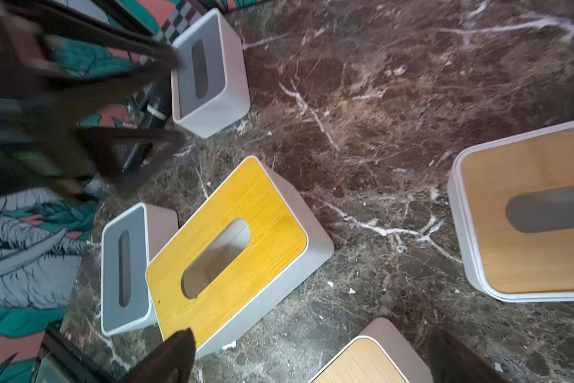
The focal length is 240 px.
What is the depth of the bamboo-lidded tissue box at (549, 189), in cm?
17.8
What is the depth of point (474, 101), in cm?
27.5
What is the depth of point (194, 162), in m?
0.46
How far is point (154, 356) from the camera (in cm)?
7.6
